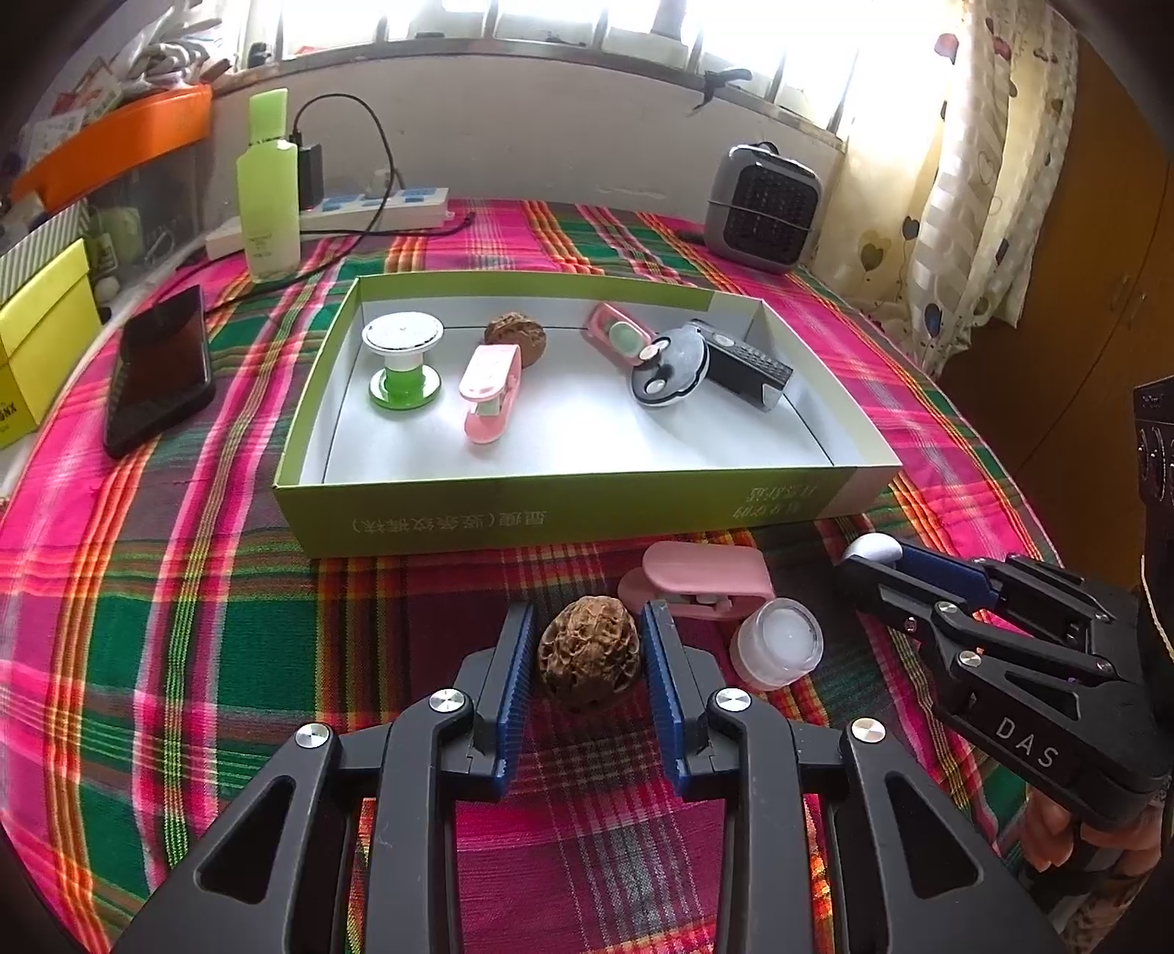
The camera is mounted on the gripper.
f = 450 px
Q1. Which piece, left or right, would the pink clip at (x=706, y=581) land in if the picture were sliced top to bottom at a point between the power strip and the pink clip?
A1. right

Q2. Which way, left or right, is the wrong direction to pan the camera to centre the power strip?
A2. right

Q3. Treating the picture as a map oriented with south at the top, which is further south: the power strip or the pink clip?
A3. the power strip

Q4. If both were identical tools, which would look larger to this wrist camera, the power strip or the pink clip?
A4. the pink clip

